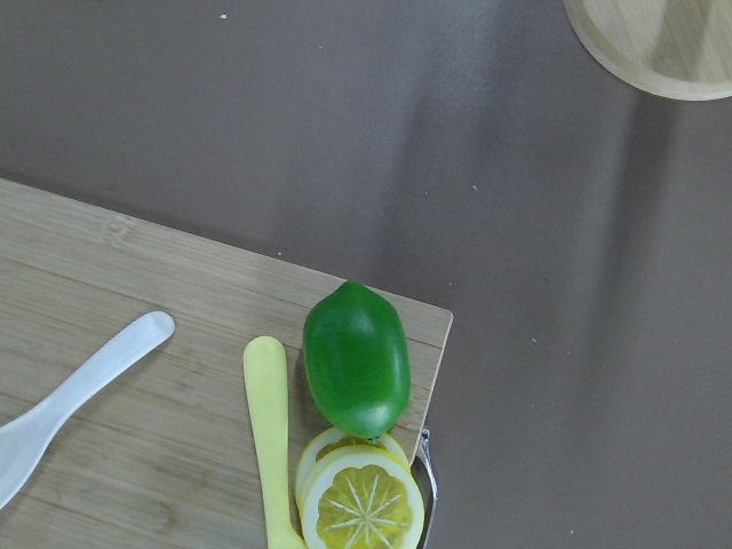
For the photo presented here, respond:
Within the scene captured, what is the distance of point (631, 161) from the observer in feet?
0.997

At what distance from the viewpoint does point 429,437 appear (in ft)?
0.941

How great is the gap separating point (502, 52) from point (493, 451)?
229mm

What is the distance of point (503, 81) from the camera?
1.021 feet

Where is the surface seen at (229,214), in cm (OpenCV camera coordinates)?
(-7.9, -3.4, 30.4)

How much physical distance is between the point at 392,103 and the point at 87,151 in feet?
0.594

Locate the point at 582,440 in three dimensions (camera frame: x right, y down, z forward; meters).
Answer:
(0.116, 0.091, 0.286)

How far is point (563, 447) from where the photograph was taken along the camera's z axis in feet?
0.937

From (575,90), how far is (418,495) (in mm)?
242

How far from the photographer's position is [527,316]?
0.966ft

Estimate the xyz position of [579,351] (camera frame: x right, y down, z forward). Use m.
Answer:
(0.117, 0.044, 0.291)

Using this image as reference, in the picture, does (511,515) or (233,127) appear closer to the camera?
(511,515)

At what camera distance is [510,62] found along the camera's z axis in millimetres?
313

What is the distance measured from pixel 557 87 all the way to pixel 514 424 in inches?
7.70

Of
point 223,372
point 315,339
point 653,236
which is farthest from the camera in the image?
point 653,236

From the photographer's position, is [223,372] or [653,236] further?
[653,236]

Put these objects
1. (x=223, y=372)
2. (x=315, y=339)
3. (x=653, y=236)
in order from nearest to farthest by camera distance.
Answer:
(x=315, y=339), (x=223, y=372), (x=653, y=236)

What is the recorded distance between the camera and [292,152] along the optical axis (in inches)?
12.12

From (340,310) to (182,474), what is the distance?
12.3 centimetres

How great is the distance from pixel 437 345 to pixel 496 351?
0.126 feet

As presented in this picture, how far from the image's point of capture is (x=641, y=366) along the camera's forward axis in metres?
0.290

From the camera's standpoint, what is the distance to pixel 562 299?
0.968 ft

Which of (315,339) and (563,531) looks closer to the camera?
(315,339)
